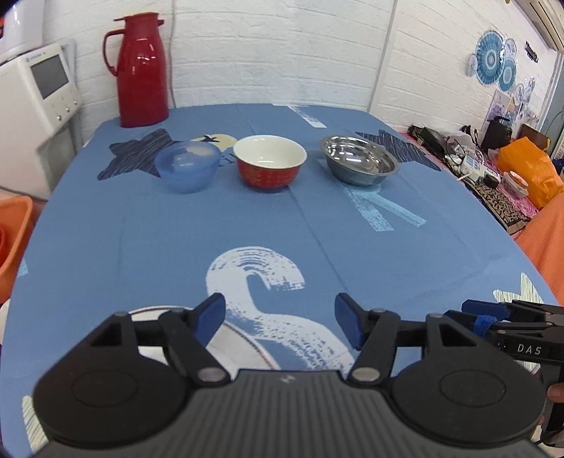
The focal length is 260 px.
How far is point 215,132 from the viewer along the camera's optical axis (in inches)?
21.15

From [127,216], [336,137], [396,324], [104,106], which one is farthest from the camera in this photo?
[104,106]

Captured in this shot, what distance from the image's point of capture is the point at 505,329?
0.481 feet

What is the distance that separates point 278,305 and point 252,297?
0.03 m

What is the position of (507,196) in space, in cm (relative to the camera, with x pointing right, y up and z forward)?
(87.8, 15.4, 79.2)

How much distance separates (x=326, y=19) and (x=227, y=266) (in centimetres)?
76.8

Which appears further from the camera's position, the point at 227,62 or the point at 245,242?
the point at 227,62

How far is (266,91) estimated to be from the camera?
717mm

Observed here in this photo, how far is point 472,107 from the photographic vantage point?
39.35 inches

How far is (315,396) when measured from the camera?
52 millimetres

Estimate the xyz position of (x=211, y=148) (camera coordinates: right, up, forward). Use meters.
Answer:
(-0.125, 0.136, 0.386)

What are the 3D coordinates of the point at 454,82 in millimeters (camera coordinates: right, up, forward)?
(738, 683, 869)

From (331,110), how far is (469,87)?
0.80 m

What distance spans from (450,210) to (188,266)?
467 mm

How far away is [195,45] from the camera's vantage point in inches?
21.44

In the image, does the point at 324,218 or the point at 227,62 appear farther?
the point at 227,62

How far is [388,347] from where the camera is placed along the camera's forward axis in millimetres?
72

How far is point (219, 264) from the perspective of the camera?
0.28 meters

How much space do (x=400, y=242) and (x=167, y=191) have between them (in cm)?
35.1

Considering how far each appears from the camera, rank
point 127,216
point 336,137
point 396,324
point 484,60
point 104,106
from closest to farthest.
point 396,324 < point 127,216 < point 336,137 < point 104,106 < point 484,60

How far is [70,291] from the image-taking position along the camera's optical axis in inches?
8.44

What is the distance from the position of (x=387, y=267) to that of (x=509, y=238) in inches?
14.63

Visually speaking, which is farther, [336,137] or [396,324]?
[336,137]
